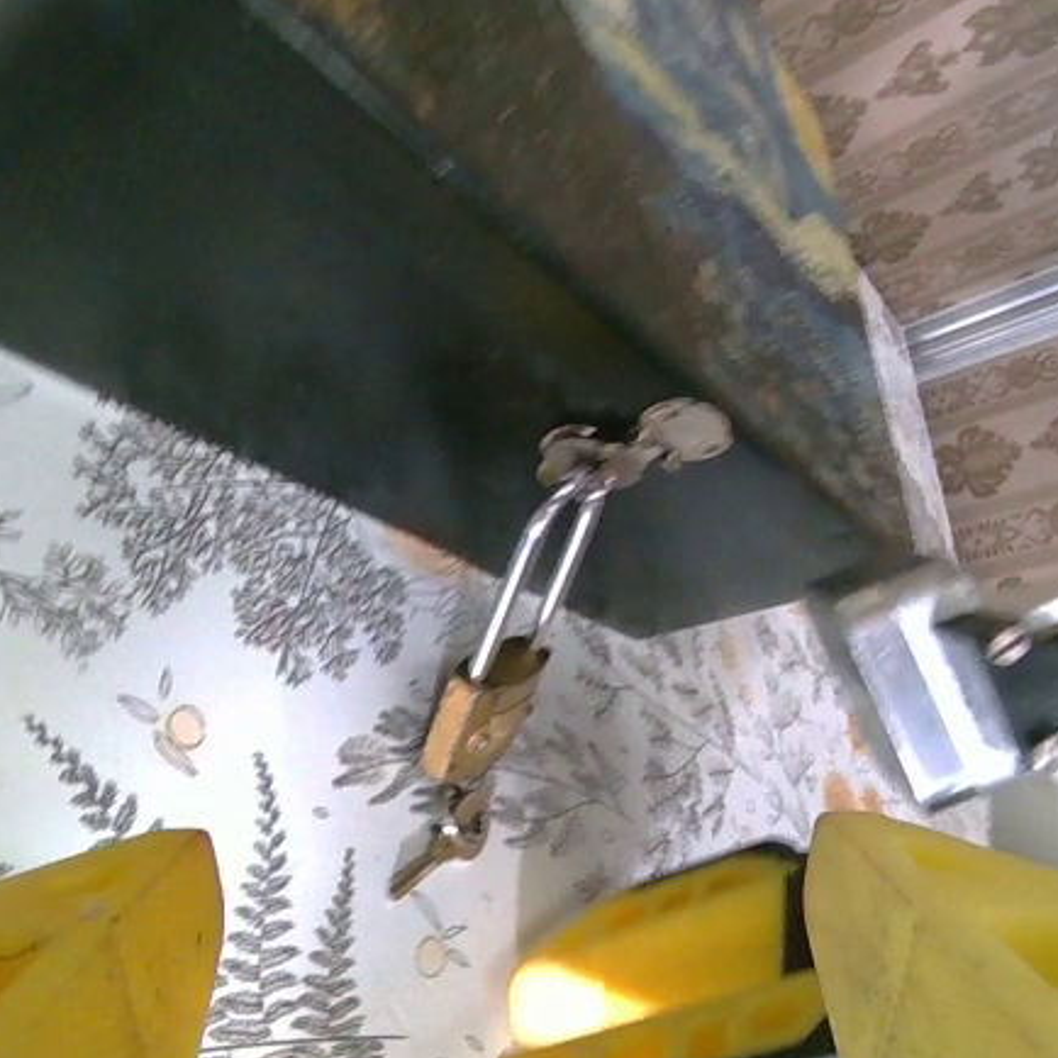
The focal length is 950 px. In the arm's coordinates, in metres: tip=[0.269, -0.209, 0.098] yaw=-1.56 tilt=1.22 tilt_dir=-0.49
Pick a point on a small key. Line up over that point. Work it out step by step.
Small key: at (437, 849)
Where the gripper would land: (59, 929)
Offset right in the image ≈ 0.079 m
Offset up in the image ≈ 0.022 m
Image right, in the arm's axes = (cos(yaw), sin(yaw)) = (cos(-1.56), sin(-1.56)) = (0.011, -1.000)
Image up, in the arm's axes = (-sin(yaw), cos(yaw)) = (1.000, 0.011)
Move = offset right · image right + offset up · image up = 0.079 · (0.011, -1.000) + 0.022 · (1.000, 0.011) = (0.023, -0.079) m
New position = tip + move = (0.269, -0.209) + (0.023, -0.079) = (0.292, -0.288) m
Length of the move = √(0.023² + (-0.079)²) = 0.082 m
Lined up already (within 0.02 m)? 0.082 ≥ 0.02, so no
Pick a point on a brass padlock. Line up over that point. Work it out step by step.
Brass padlock: at (483, 710)
Where the gripper would land: (59, 929)
Offset right in the image ≈ 0.067 m
Offset up in the image ≈ 0.045 m
Image right, in the arm's axes = (cos(yaw), sin(yaw)) = (cos(-1.56), sin(-1.56)) = (0.011, -1.000)
Image up, in the arm's axes = (-sin(yaw), cos(yaw)) = (1.000, 0.011)
Move = offset right · image right + offset up · image up = 0.067 · (0.011, -1.000) + 0.045 · (1.000, 0.011) = (0.046, -0.067) m
New position = tip + move = (0.269, -0.209) + (0.046, -0.067) = (0.315, -0.276) m
Length of the move = √(0.046² + (-0.067)²) = 0.081 m
Lined up already (within 0.02 m)? 0.081 ≥ 0.02, so no
